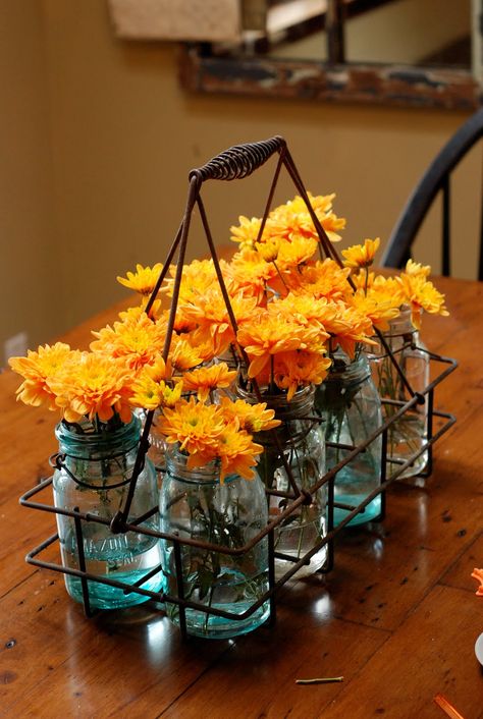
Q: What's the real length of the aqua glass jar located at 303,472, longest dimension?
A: 0.16 meters.
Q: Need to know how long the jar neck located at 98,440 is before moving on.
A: 0.07 meters.
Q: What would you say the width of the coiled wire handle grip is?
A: 0.03 meters.
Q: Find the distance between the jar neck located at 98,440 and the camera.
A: 1.46 meters.
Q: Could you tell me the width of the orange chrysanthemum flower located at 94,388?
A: 0.06 meters.
